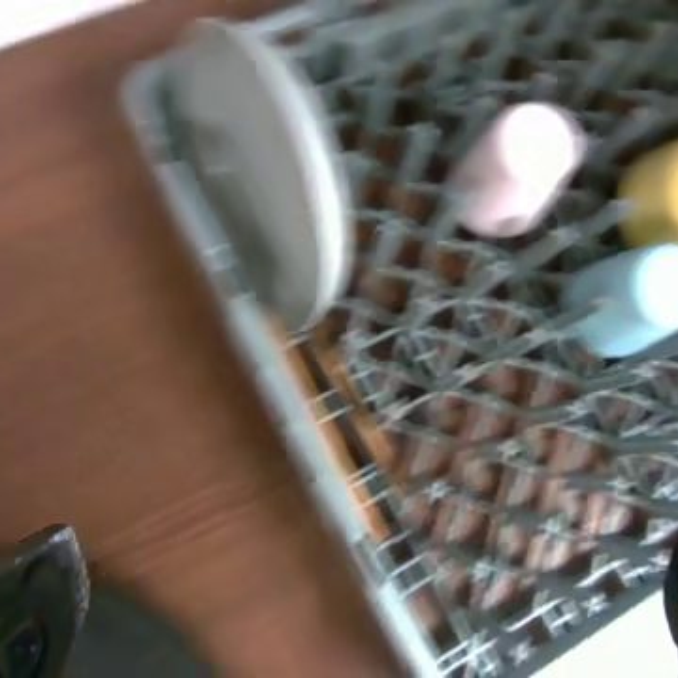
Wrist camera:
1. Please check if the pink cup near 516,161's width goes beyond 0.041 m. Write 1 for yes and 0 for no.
1
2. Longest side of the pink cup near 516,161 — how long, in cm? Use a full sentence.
The longest side of the pink cup near 516,161 is approximately 10.4 cm.
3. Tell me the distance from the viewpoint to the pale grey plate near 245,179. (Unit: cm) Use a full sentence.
The range from the camera to the pale grey plate near 245,179 is 39.5 cm.
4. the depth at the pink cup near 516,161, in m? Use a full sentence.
Along the camera's viewing axis, the pink cup near 516,161 is 0.399 m out.
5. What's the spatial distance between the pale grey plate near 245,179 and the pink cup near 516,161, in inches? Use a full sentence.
The pale grey plate near 245,179 and the pink cup near 516,161 are 7.0 in apart.
